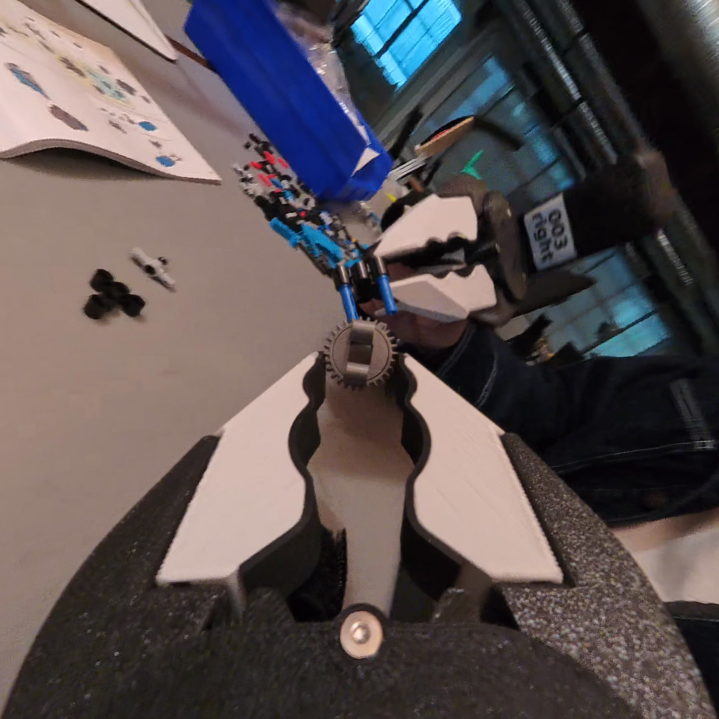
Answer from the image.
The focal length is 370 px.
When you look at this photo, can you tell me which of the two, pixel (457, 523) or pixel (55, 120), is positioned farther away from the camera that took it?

pixel (55, 120)

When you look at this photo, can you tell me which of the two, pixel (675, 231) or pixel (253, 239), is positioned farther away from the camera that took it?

pixel (675, 231)

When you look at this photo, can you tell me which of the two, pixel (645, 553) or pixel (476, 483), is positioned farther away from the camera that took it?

pixel (645, 553)

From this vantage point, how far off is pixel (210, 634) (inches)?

1.9

